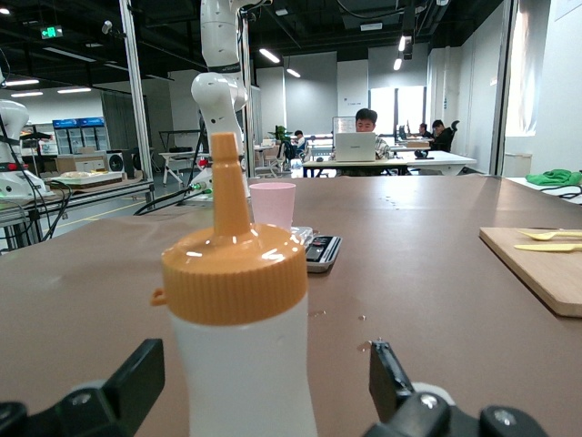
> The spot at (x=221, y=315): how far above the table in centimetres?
Its height is 14.3cm.
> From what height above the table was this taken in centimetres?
It's 19.7cm up.
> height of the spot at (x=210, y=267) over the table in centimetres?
It's 15.8cm up.
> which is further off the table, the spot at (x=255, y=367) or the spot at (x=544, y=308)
The spot at (x=255, y=367) is higher.
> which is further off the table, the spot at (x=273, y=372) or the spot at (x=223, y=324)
It's the spot at (x=223, y=324).
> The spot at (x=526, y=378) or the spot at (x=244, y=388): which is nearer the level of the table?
It's the spot at (x=526, y=378).
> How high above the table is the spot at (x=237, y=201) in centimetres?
It's 17.6cm up.
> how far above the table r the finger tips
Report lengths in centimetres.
The tips are 10.2cm up.
